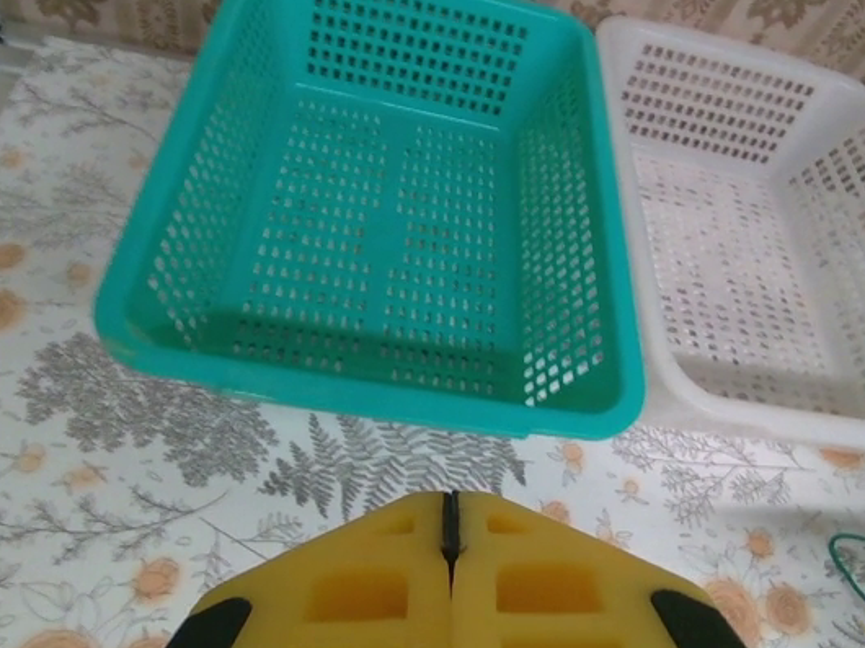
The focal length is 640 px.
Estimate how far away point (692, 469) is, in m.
0.421
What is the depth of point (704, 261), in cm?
52.4
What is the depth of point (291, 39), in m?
0.496
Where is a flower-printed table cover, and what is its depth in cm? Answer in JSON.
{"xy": [90, 493], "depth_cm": 32.9}
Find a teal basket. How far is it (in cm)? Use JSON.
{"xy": [376, 232], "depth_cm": 46.3}
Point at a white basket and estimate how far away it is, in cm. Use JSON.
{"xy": [794, 234], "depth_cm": 56.7}
